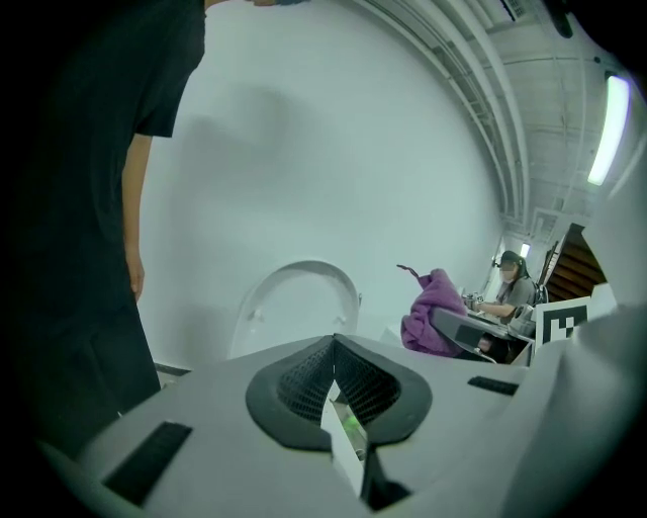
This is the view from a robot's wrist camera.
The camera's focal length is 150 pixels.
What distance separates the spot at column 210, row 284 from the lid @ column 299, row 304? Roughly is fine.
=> 0.46 meters
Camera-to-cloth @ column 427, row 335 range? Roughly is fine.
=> 0.16 meters
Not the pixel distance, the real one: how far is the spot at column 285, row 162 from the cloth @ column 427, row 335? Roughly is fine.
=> 0.68 meters
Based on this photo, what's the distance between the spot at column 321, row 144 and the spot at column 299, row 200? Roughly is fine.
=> 0.27 meters
